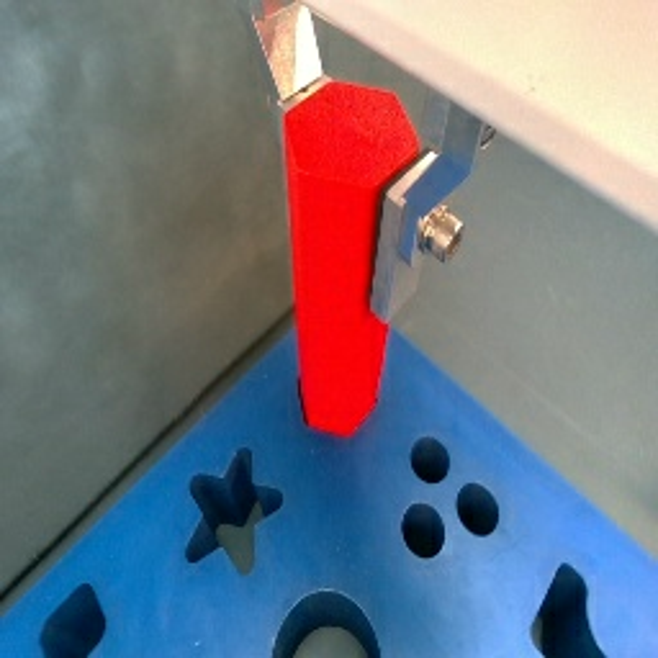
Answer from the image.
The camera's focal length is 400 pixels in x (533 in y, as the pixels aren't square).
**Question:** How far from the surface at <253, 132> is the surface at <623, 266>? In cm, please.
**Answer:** 30.1 cm

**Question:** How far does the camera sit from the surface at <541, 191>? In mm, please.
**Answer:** 370 mm

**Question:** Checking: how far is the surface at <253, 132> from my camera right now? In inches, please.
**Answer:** 11.5 in

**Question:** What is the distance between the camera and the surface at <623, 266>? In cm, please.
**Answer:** 31.9 cm

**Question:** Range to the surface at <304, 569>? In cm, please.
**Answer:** 17.0 cm

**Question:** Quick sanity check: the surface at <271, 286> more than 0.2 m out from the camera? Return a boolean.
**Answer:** true

